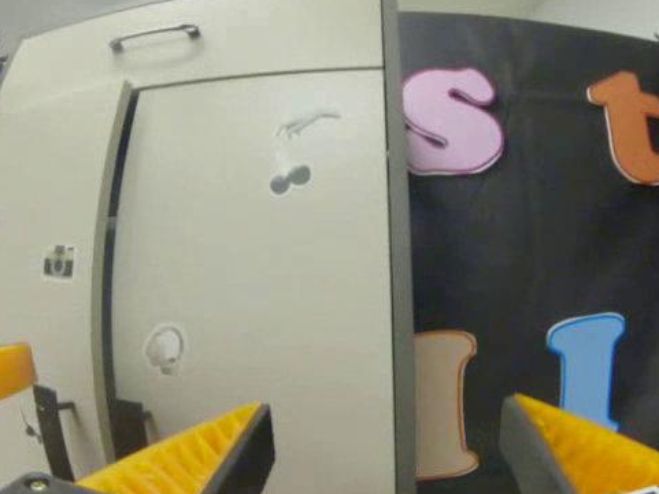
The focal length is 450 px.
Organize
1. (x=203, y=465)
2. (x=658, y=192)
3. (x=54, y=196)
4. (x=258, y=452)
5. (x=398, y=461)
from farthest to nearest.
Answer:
(x=658, y=192) > (x=54, y=196) > (x=398, y=461) > (x=258, y=452) > (x=203, y=465)

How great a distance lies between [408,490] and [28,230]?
0.45 meters

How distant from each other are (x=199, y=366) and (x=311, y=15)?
16.31 inches

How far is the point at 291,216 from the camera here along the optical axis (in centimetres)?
37.2

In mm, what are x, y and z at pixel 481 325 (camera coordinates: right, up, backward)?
(244, -147, -676)

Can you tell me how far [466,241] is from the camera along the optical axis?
2.281ft

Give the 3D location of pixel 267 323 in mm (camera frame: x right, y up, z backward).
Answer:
(-52, -72, -359)

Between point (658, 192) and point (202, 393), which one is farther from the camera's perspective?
point (658, 192)

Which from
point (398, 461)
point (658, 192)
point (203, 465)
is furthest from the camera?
point (658, 192)

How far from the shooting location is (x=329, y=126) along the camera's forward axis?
1.262 feet

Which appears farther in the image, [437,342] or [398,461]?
[437,342]

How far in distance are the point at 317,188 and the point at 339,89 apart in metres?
0.11

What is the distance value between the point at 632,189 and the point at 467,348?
447 mm

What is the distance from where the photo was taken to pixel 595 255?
2.149 feet

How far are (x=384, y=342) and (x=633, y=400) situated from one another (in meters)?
0.61

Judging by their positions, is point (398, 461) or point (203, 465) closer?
point (203, 465)

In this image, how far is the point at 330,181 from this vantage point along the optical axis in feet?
1.23

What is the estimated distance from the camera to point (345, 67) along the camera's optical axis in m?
0.40

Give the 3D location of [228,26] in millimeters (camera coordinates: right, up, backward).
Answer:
(-121, 275, -427)

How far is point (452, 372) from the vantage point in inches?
26.56

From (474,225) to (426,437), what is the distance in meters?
0.42

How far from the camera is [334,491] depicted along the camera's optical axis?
1.075 feet

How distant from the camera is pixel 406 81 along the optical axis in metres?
0.76
